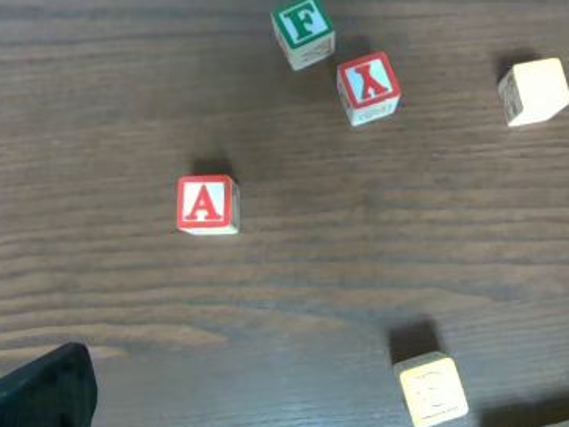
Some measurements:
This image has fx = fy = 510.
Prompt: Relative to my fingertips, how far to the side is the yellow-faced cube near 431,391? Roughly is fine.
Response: Right: 52 millimeters.

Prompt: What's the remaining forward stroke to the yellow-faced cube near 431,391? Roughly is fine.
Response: 126 millimeters.

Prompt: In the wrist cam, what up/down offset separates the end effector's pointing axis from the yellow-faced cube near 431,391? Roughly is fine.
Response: Down: 141 millimeters.

